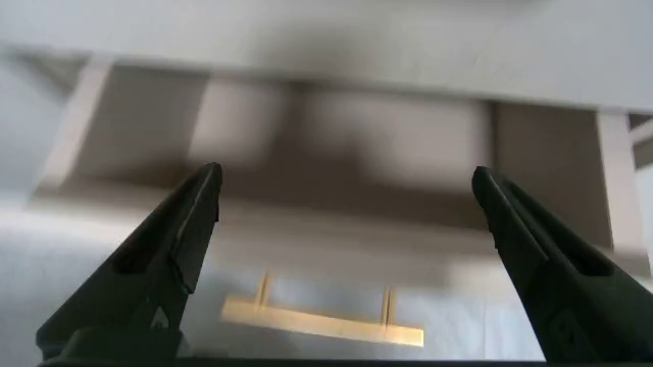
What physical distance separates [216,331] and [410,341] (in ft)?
1.174

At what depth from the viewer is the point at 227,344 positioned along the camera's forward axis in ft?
2.001

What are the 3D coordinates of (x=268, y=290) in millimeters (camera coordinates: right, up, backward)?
(-108, -208, -638)

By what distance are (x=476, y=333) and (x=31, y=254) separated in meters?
0.895

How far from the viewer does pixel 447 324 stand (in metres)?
0.612

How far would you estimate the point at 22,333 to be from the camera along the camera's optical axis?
63.6 cm

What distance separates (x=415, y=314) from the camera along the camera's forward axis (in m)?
0.618

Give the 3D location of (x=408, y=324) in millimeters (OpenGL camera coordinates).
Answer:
(155, -266, -615)

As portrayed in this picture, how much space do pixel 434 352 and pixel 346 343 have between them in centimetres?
15.9

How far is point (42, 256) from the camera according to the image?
676 mm

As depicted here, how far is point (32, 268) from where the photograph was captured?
0.671m

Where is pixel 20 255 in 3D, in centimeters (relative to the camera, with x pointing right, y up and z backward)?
(-62.4, -15.3, -67.9)

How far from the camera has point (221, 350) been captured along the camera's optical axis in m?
0.607

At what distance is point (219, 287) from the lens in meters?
0.640

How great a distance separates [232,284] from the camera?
64.1 cm
